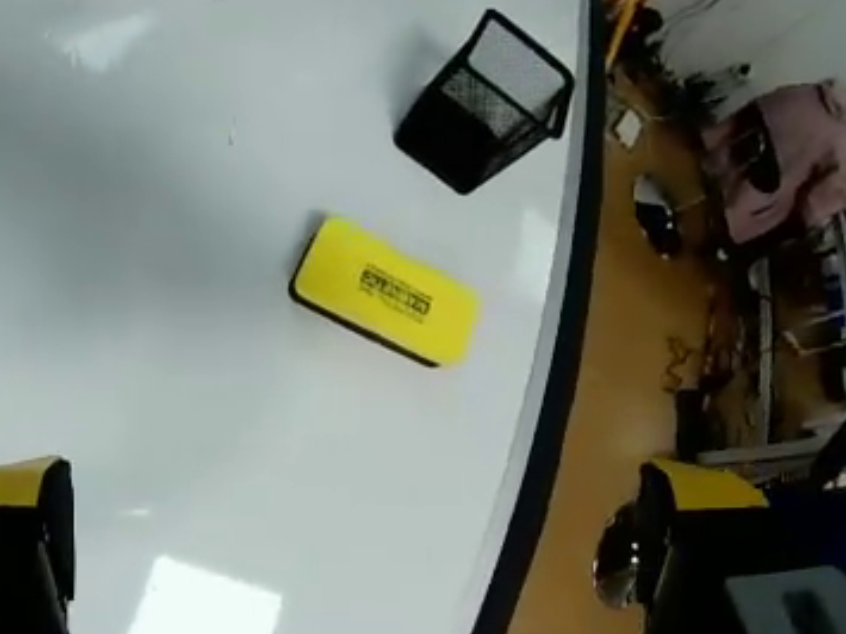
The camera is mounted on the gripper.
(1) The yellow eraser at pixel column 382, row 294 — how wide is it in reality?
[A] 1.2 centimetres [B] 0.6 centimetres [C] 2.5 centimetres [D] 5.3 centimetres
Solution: D
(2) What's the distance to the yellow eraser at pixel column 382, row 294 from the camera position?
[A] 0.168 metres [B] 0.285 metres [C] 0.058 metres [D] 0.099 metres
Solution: B
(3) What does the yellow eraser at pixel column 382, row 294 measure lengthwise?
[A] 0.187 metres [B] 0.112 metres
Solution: B
